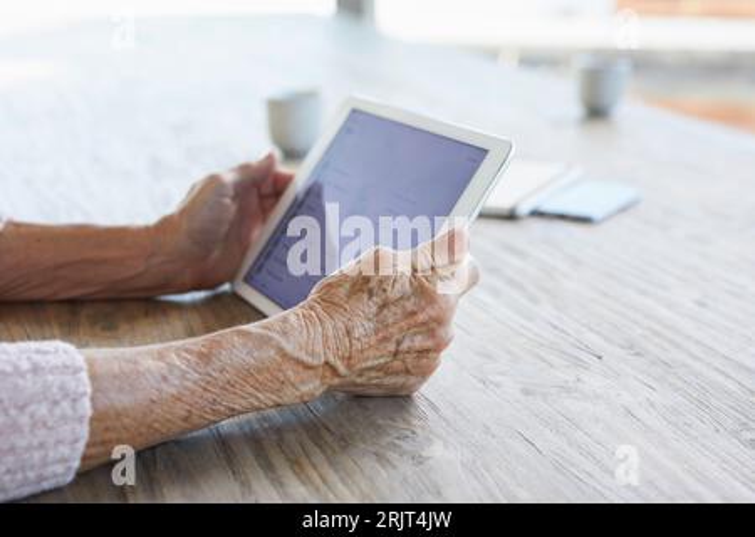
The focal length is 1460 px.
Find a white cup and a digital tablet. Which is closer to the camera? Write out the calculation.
White cup: pixel (294, 121), depth ≈ 184.6 cm
Digital tablet: pixel (368, 198), depth ≈ 125.4 cm
Depths: 125.4 < 184.6
Answer: digital tablet
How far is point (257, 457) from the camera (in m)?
1.060
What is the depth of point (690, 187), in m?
1.670
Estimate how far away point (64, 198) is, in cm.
164.5
